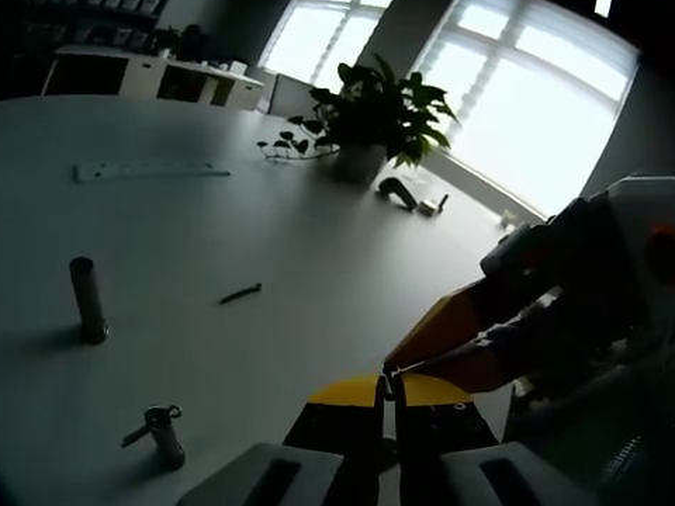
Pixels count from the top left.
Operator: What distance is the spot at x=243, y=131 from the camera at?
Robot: 79.6 cm.
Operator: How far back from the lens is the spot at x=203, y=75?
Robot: 288.9 cm.
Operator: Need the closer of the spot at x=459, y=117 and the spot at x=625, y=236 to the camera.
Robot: The spot at x=625, y=236.
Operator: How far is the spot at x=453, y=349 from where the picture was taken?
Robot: 11.7 cm.
